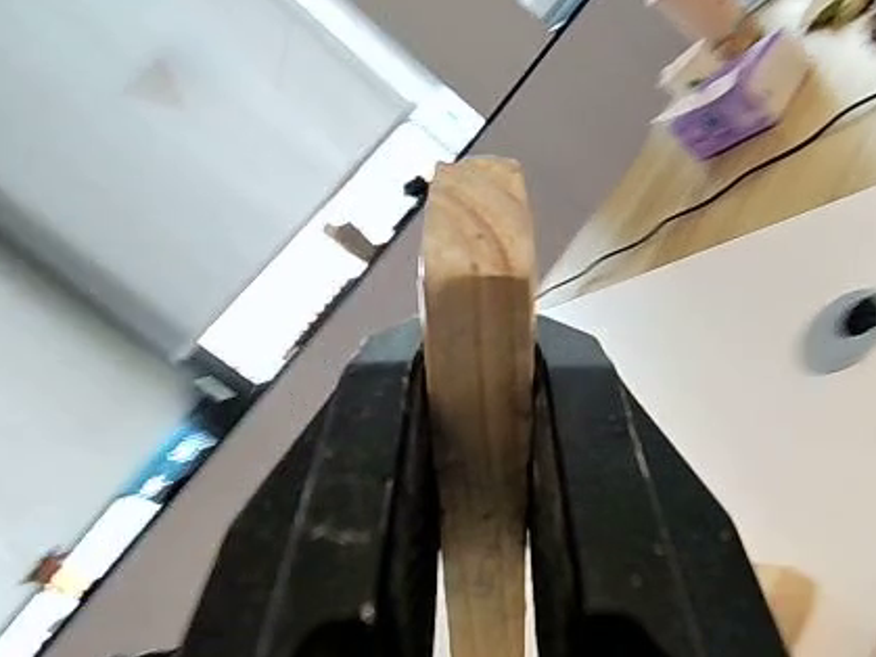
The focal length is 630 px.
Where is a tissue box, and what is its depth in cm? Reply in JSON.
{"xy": [743, 99], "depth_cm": 68.5}
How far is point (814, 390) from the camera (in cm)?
36.0
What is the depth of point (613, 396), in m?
0.075
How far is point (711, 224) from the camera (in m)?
0.648
